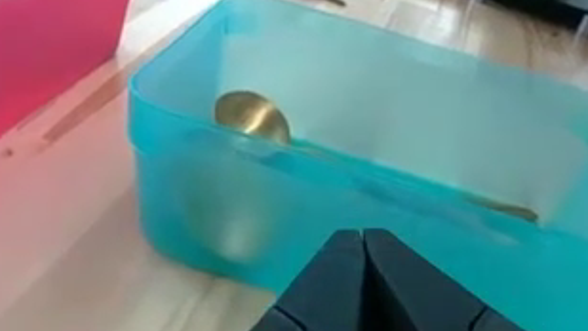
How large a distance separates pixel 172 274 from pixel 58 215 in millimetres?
53

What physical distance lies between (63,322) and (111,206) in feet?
0.199

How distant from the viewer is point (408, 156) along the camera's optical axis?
1.038ft

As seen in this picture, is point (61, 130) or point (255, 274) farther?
point (61, 130)

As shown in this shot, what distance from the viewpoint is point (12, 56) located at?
25.9 cm

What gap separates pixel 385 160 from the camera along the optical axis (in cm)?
32.0

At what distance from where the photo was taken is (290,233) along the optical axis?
20.8 centimetres

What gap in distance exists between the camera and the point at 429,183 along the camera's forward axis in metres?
0.311

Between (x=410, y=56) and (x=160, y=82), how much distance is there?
0.406ft

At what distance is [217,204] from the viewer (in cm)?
20.8

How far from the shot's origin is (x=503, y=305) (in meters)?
0.204

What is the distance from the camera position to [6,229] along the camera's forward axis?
23.1 cm

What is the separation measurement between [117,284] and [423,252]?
0.353 ft

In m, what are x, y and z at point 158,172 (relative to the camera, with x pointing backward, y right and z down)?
(-0.208, -0.045, 0.002)

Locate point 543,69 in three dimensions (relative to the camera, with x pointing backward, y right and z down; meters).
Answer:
(-0.484, 0.199, -0.077)

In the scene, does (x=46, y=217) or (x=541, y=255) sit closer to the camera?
(x=541, y=255)

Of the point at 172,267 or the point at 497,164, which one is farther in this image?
the point at 497,164
